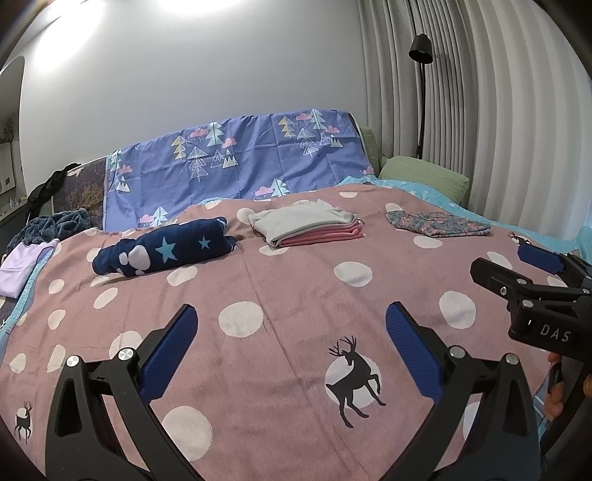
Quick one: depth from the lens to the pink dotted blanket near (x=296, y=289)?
From the viewpoint of this photo, the pink dotted blanket near (x=296, y=289) is 356 millimetres away.

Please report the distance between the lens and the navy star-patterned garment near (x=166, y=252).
From where the picture was taken, the navy star-patterned garment near (x=166, y=252) is about 454 millimetres away.

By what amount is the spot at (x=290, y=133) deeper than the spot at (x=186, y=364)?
Taking the spot at (x=186, y=364) as the reference, the spot at (x=290, y=133) is farther away by 911 millimetres.

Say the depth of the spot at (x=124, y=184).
In camera coordinates, the spot at (x=124, y=184) has a depth of 909 millimetres.

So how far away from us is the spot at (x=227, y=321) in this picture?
From the viewpoint of this photo, the spot at (x=227, y=321) is 310 millimetres away.

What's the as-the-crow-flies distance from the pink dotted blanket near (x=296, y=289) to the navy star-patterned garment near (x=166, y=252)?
The Euclidean distance from the pink dotted blanket near (x=296, y=289) to the navy star-patterned garment near (x=166, y=252) measures 308 millimetres.

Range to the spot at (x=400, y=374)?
From where the picture was taken, the spot at (x=400, y=374) is about 212 millimetres away.

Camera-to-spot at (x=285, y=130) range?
The estimated depth of the spot at (x=285, y=130) from the camera is 1145 millimetres.

